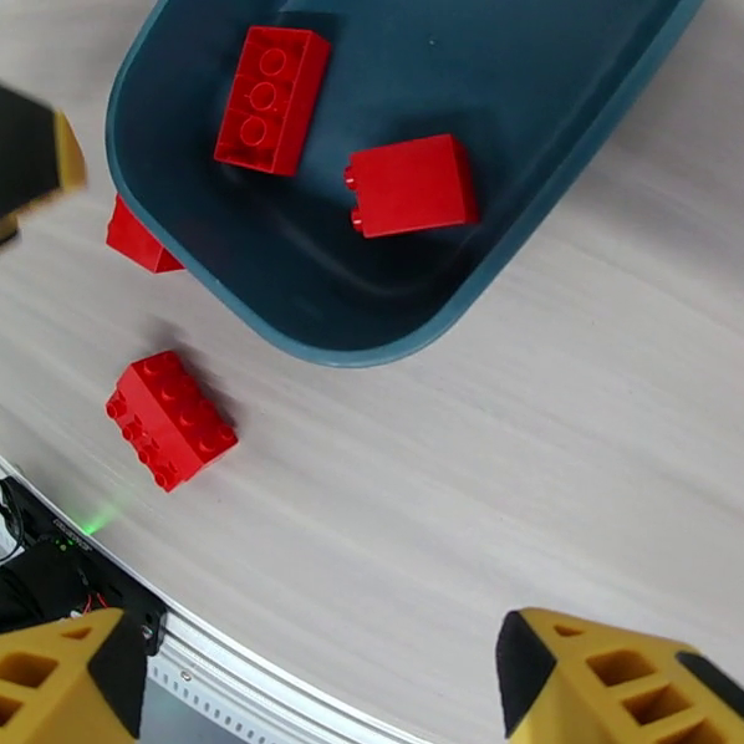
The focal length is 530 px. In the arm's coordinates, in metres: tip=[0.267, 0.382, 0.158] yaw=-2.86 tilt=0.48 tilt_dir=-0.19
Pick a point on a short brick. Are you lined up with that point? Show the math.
Short brick: at (411, 186)
Going straight down, the gripper lands at: (478, 418)
Gap right in the picture ~ -0.021 m
Gap up in the picture ~ 0.092 m
Picture right, in the arm's axes = (cos(yaw), sin(yaw)) = (cos(-2.86), sin(-2.86)) = (-0.961, -0.278)
Picture up, in the arm's axes = (-sin(yaw), cos(yaw)) = (0.278, -0.961)
Move = gap right * picture right + gap up * picture up = -0.021 * (-0.961, -0.278) + 0.092 * (0.278, -0.961) = (0.046, -0.083) m
Target = tip + move = (0.267, 0.382) + (0.046, -0.083) = (0.313, 0.299) m
Distance to move = sqrt(0.046**2 + (-0.083)**2) = 0.095 m
Lined up (within 0.02 m)? 0.095 >= 0.02, so no
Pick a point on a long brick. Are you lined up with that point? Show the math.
Long brick: at (271, 97)
Going straight down, the gripper lands at: (478, 418)
Gap right in the picture ~ -0.086 m
Gap up in the picture ~ 0.136 m
Picture right, in the arm's axes = (cos(yaw), sin(yaw)) = (cos(-2.86), sin(-2.86)) = (-0.961, -0.278)
Picture up, in the arm's axes = (-sin(yaw), cos(yaw)) = (0.278, -0.961)
Move = gap right * picture right + gap up * picture up = -0.086 * (-0.961, -0.278) + 0.136 * (0.278, -0.961) = (0.120, -0.107) m
Target = tip + move = (0.267, 0.382) + (0.120, -0.107) = (0.387, 0.275) m
Distance to move = sqrt(0.120**2 + (-0.107)**2) = 0.161 m
Lined up (within 0.02 m)? 0.161 >= 0.02, so no
